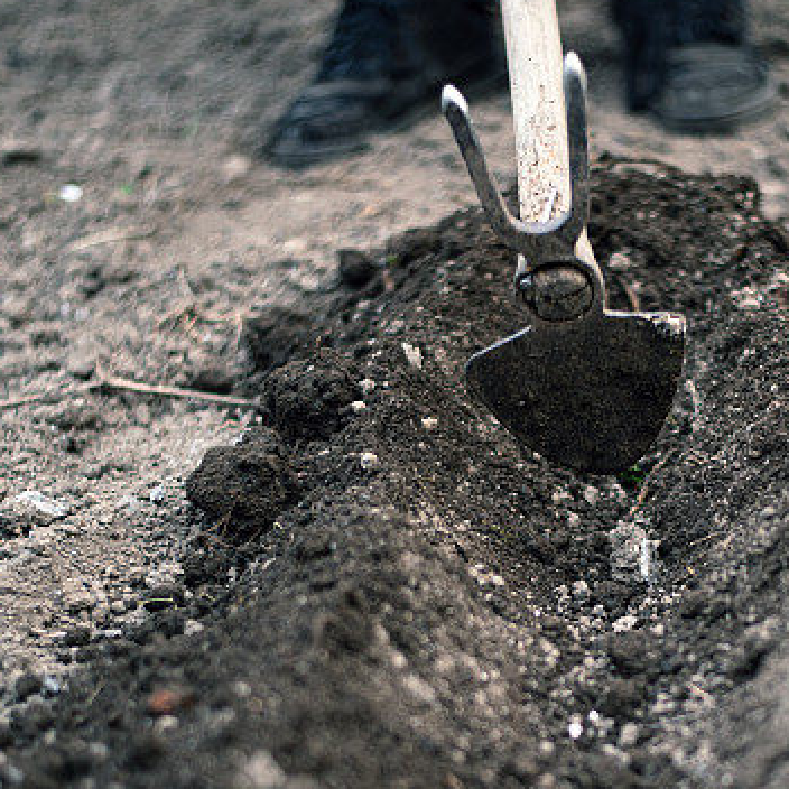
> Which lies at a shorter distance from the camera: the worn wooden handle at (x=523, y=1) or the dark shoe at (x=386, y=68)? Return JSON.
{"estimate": "worn wooden handle"}
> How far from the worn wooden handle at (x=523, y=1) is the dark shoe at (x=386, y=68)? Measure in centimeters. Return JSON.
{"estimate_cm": 38.8}
